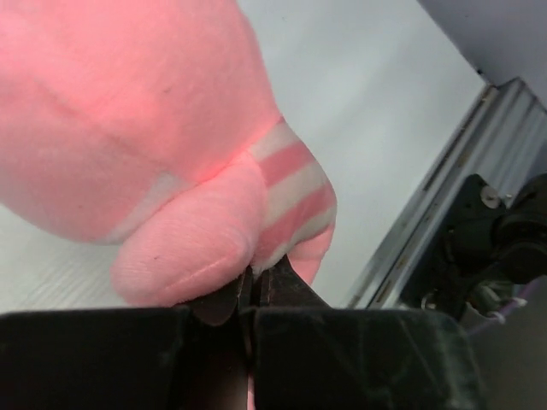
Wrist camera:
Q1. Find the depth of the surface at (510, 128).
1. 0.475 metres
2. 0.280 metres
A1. 1. 0.475 metres

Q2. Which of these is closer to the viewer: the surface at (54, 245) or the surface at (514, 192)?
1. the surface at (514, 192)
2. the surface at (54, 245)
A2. 2. the surface at (54, 245)

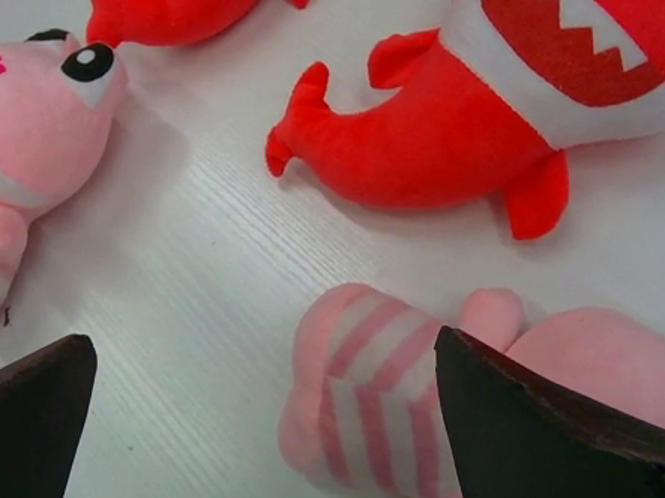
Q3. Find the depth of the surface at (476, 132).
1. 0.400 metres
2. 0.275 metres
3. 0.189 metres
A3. 2. 0.275 metres

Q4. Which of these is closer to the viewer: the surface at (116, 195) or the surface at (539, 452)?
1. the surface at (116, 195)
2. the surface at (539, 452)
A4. 2. the surface at (539, 452)

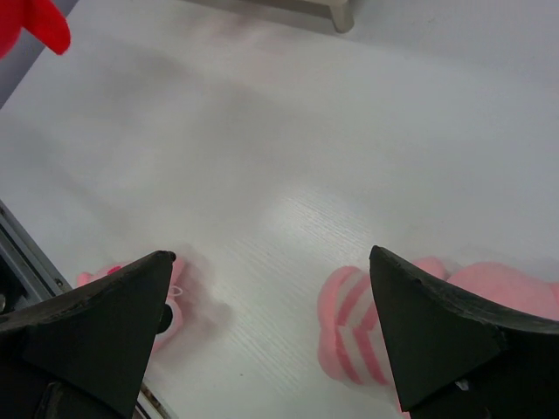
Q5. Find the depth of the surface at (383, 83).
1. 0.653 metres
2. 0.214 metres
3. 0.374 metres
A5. 3. 0.374 metres

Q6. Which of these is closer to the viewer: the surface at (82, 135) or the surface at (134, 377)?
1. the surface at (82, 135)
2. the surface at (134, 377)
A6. 2. the surface at (134, 377)

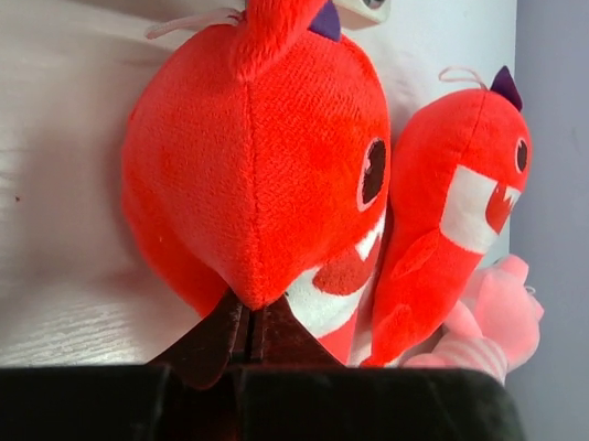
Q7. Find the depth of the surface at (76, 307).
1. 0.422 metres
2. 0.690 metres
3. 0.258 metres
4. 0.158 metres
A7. 4. 0.158 metres

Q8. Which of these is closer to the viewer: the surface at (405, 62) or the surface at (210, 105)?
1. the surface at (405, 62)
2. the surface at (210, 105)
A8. 2. the surface at (210, 105)

